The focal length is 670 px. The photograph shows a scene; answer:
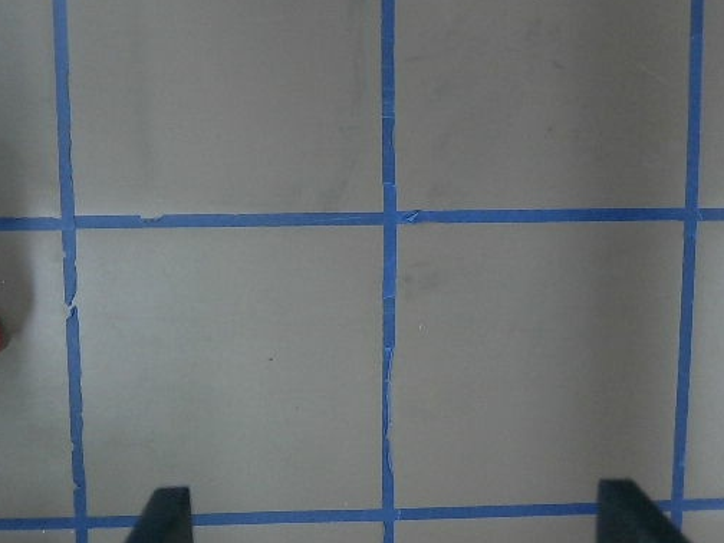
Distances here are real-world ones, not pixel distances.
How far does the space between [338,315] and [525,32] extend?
10.11 inches

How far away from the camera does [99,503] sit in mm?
523

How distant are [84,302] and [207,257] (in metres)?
0.10

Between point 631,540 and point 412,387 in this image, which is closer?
point 631,540

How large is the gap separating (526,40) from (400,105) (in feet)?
0.35

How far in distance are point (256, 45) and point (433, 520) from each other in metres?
0.40

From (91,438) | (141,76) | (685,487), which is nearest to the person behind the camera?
(141,76)

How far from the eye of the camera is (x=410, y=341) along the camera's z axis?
52.6 centimetres

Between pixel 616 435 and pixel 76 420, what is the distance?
1.410 feet

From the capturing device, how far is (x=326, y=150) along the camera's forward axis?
1.647 ft

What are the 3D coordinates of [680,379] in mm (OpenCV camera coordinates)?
(256, 87, 547)

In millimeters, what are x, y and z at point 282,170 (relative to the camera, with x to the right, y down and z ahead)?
(-60, -77, 501)

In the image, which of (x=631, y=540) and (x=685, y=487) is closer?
(x=631, y=540)

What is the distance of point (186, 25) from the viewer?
19.00 inches

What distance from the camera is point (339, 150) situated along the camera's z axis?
1.650 ft

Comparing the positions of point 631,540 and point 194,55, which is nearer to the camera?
point 631,540

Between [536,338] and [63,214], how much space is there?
0.38 metres

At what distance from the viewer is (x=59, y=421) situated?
1.680 feet

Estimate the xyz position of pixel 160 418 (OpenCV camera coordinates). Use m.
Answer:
(-0.158, 0.115, 0.518)

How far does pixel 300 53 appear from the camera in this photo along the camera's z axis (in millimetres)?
492

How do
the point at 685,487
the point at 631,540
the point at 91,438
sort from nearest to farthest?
the point at 631,540 → the point at 91,438 → the point at 685,487

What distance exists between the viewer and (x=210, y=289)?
20.02 inches

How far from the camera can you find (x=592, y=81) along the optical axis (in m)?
0.51
